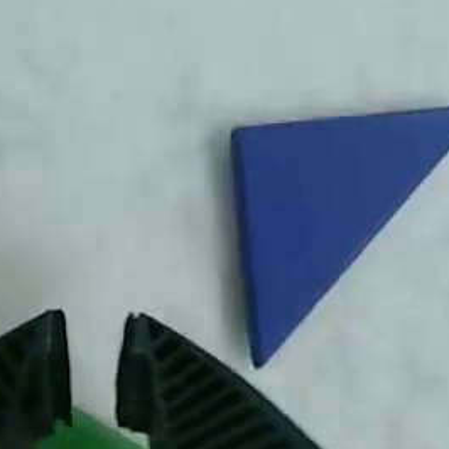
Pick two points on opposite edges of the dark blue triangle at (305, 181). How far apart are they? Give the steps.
Actual size ≈ 3.3 cm
Endpoints: (242, 126), (372, 239)
Apparent size = √((372 - 242)² + (239 - 126)²) = 172 px
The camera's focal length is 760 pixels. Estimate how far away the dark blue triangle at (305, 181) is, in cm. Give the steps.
Distance from the camera = focal length × actual size / apparent size = 760 × 3.3 / 172 = 14.6 cm
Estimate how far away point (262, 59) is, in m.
0.154
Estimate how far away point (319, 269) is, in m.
0.148
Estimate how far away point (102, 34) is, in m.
0.156
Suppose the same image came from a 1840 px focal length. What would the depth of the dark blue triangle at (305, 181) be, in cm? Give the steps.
Distance from the camera = focal length × actual size / apparent size = 1840 × 3.3 / 172 = 35.3 cm
